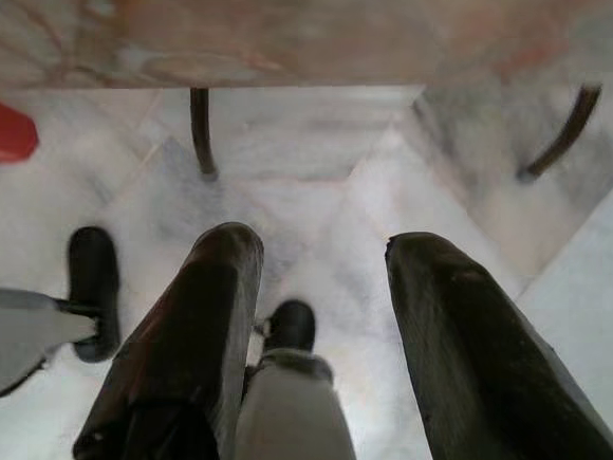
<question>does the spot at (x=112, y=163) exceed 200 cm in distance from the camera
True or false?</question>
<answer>False</answer>
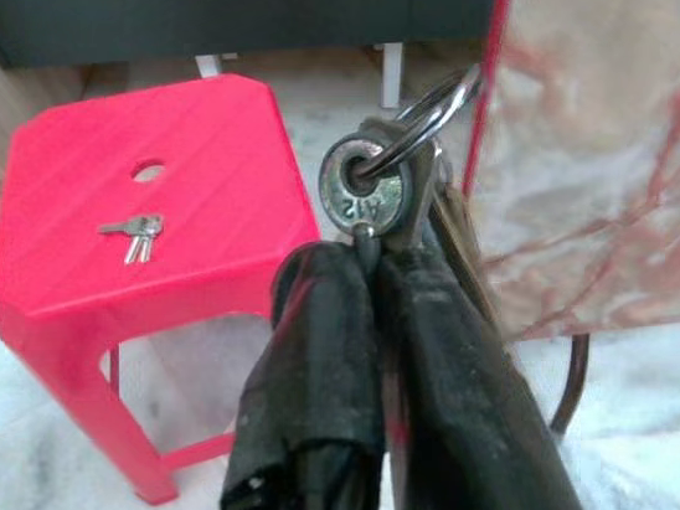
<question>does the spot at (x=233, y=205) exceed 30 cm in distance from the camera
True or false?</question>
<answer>True</answer>
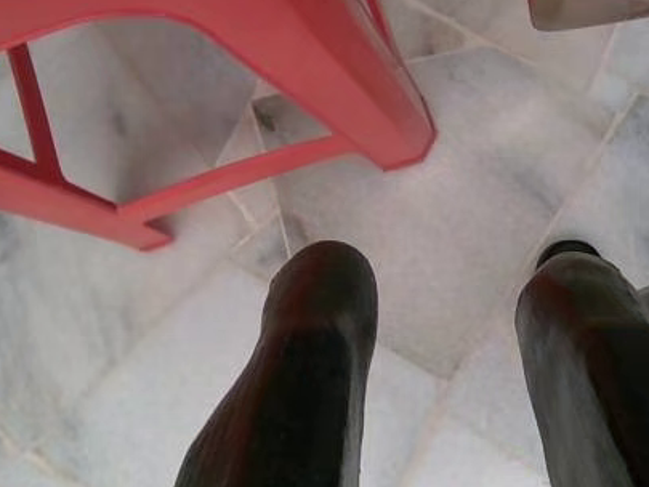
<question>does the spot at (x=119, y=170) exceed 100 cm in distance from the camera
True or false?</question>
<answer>False</answer>
